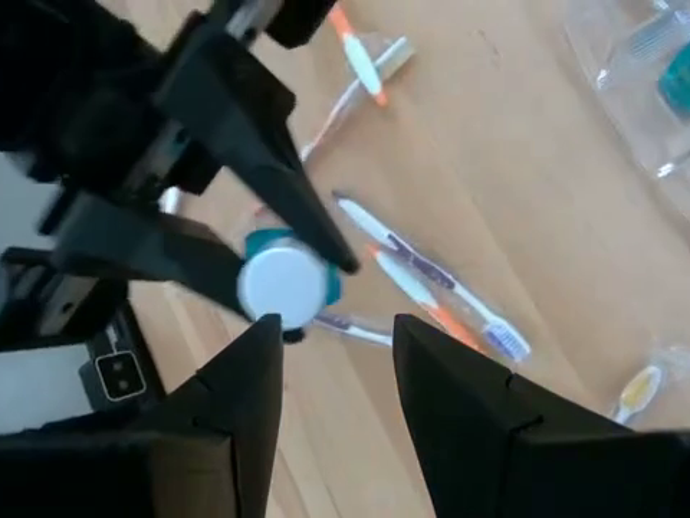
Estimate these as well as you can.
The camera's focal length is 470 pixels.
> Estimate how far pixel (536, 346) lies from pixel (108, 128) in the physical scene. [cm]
about 29.7 cm
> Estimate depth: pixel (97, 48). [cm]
about 13.4 cm
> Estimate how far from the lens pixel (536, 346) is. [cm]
about 33.0 cm
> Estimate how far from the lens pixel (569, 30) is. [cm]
about 32.7 cm
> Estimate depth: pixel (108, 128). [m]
about 0.140 m
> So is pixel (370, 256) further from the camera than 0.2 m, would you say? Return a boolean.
true
